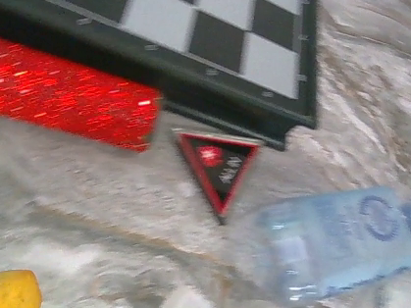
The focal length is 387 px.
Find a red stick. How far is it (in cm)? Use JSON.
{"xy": [25, 90], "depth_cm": 19.1}
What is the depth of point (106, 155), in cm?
23.1
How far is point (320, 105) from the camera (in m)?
0.33
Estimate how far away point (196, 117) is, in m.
0.26
